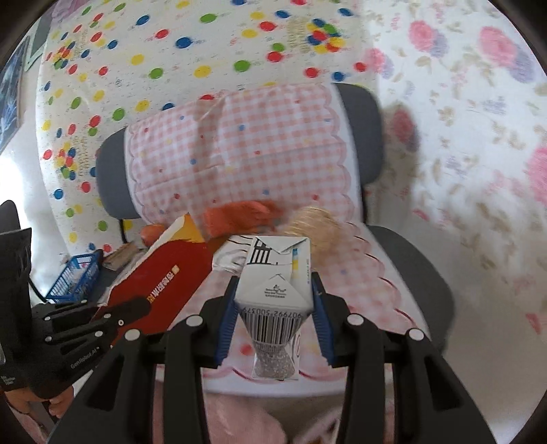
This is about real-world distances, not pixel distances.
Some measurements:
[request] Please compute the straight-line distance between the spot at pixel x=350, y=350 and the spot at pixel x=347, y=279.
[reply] Roughly 28.2 cm
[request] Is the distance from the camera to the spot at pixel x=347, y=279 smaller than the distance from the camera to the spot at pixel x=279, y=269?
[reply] No
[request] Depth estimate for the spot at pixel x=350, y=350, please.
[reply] Roughly 6.1 cm
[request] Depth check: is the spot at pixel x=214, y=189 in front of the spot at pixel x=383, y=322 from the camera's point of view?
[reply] No
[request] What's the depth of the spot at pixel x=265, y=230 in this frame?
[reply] Roughly 51.6 cm
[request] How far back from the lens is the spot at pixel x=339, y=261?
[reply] Roughly 36.9 cm
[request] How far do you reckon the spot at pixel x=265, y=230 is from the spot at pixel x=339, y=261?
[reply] Roughly 21.1 cm
